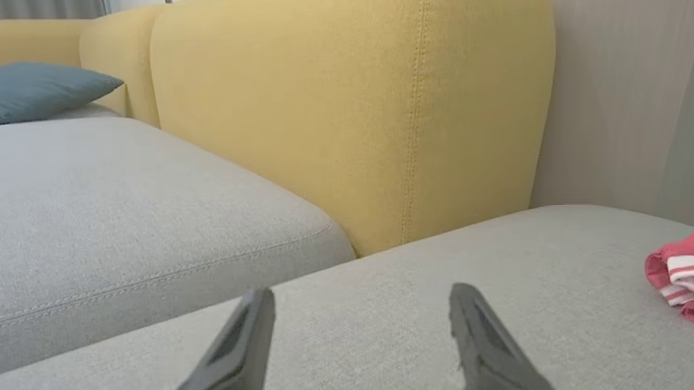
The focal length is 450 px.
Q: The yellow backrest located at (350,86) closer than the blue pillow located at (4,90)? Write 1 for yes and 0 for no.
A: 1
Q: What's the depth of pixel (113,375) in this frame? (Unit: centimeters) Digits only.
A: 24.7
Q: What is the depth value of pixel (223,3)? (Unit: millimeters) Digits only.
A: 983
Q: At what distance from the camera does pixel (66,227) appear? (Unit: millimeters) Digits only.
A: 503
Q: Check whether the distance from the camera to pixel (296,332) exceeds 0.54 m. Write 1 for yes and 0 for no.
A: 0
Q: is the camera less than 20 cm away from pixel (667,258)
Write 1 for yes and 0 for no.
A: 0
